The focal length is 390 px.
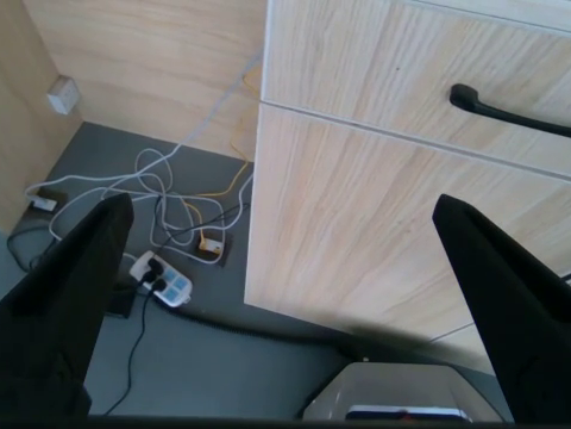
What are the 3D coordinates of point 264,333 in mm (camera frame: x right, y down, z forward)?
(-51, 286, 950)

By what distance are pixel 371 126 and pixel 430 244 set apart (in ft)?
0.740

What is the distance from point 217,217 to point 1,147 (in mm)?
543

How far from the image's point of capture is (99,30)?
34.36 inches

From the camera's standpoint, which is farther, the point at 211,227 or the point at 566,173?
the point at 211,227

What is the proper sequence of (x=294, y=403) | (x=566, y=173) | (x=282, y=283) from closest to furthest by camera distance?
(x=566, y=173)
(x=282, y=283)
(x=294, y=403)

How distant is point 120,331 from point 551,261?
2.783 ft

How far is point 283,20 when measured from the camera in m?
0.299

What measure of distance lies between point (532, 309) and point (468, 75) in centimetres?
26.8

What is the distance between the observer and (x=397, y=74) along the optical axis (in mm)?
320

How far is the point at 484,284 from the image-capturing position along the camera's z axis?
104 mm

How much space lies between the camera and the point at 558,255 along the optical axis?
1.594ft

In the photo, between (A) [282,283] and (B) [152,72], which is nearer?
(A) [282,283]

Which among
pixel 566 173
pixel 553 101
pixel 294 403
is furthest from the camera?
pixel 294 403

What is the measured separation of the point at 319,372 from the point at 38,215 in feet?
2.706

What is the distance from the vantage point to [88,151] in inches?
43.36

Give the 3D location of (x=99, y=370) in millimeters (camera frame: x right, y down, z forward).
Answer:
(-424, 354, 865)

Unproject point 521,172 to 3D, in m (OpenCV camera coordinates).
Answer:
(0.219, -0.039, 0.383)

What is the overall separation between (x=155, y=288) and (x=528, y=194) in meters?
0.797

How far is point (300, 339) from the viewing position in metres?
0.956

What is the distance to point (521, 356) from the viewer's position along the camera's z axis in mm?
91

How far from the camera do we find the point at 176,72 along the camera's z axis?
0.927 metres

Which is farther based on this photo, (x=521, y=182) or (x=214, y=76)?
(x=214, y=76)
